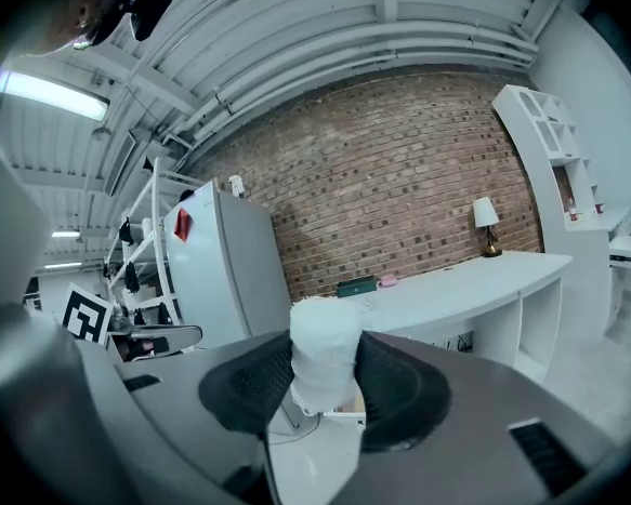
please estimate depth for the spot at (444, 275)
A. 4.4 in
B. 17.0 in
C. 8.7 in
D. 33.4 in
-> D
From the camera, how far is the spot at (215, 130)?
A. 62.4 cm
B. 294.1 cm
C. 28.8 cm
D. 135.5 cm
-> D
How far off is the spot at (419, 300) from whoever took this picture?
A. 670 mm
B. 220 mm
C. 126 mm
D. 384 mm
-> A
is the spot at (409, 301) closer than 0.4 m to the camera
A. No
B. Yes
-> A
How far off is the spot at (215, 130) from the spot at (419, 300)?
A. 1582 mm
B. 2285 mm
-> B
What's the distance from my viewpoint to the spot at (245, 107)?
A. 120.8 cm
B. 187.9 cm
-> A
